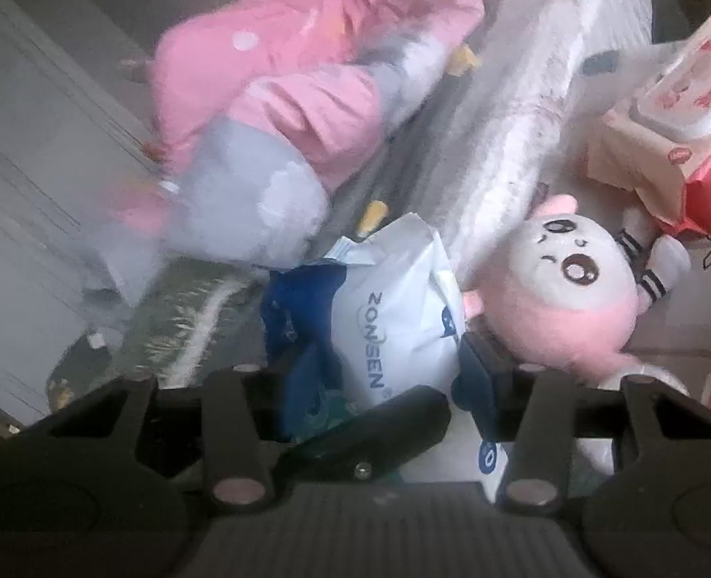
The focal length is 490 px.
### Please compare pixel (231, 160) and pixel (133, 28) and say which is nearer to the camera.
pixel (231, 160)

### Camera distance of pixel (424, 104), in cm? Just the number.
57.9

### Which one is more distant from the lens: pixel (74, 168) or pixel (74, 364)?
pixel (74, 168)

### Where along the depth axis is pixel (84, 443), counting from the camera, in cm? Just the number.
6.6

